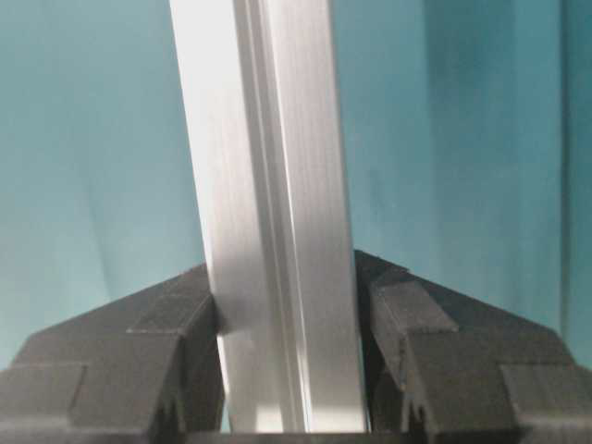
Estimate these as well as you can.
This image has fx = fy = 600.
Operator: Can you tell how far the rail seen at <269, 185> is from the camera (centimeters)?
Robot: 11.6 centimeters or so.
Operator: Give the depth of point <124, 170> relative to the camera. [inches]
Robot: Roughly 16.6 inches from the viewpoint.
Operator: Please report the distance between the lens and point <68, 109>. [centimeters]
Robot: Maybe 41.0 centimeters.
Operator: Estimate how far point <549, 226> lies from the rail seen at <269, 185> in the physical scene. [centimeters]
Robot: It comes to 33.6 centimeters.
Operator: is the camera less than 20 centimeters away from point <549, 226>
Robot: no
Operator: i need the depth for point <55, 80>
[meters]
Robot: Around 0.403 meters.
